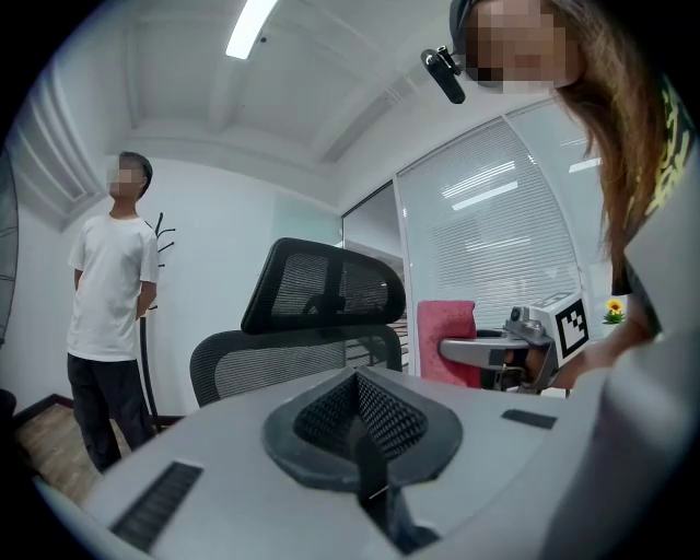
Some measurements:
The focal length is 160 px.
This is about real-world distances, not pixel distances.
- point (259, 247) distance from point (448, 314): 1.670 m
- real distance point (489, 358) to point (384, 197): 1.744 m
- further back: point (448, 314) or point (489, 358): point (448, 314)
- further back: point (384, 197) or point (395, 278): point (384, 197)
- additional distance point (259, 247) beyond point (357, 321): 1.073 m
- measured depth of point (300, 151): 2.026 m
